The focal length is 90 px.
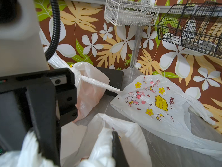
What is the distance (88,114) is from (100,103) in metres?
0.081

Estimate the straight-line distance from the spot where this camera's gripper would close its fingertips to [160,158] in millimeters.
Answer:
328

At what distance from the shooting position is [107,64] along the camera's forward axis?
76.1cm

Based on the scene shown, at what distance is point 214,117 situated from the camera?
1.395 ft

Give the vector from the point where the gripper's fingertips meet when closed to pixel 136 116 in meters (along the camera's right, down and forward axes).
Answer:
(0.117, 0.086, 0.328)

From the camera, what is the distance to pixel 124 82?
2.076 feet

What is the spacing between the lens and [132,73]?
731 millimetres

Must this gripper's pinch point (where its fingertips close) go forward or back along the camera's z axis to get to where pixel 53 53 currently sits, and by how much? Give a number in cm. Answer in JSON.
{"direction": "forward", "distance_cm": 2.1}

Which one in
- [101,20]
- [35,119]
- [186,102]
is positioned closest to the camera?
[35,119]

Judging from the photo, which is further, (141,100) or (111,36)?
(111,36)

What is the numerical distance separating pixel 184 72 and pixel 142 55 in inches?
12.95

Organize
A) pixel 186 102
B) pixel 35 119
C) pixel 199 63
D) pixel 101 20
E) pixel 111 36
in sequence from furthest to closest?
pixel 111 36 > pixel 101 20 > pixel 186 102 > pixel 199 63 > pixel 35 119

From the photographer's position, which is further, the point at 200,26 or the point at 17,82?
the point at 200,26

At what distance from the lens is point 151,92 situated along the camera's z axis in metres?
0.547

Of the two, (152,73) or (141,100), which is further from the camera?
(152,73)

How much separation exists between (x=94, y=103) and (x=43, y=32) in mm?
427

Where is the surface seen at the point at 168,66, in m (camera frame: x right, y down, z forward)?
(0.355, -0.098, 0.572)

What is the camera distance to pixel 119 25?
0.469 meters

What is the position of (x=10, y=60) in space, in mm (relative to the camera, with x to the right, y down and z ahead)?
(-86, -18, 80)

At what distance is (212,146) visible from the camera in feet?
1.025

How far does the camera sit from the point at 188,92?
0.501 m

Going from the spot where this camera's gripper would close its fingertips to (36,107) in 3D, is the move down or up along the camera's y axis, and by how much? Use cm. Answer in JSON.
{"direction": "up", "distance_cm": 3.4}

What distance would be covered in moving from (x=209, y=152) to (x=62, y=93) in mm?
477

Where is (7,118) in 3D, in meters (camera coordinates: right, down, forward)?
(-0.067, 0.021, 0.061)

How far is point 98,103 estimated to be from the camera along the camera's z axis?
471 mm

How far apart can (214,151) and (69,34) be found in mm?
775

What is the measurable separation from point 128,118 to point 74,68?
302mm
